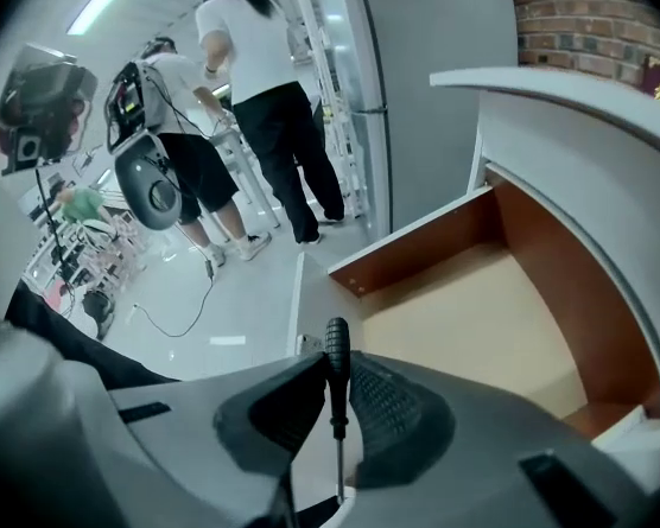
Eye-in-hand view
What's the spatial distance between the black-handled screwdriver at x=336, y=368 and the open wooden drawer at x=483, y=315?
It's about 21.9 cm.

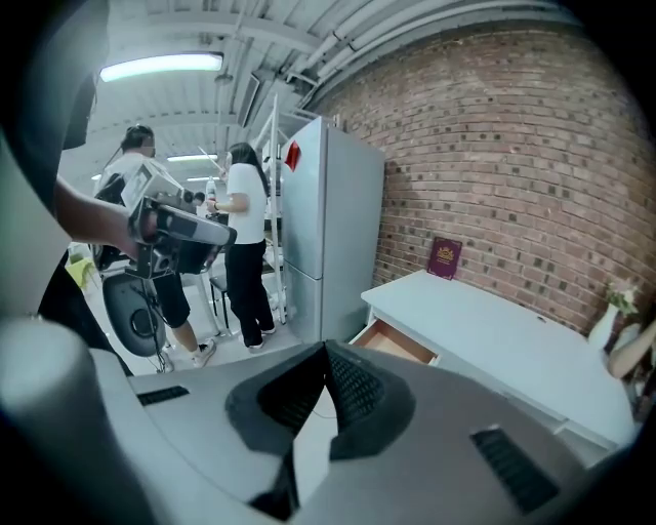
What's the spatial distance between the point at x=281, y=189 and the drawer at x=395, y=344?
It's about 116.5 cm.

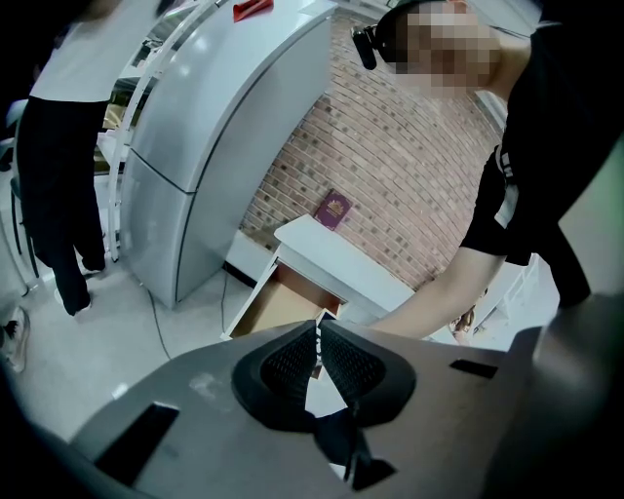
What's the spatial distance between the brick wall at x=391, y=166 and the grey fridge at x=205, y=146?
It's about 96.3 cm.

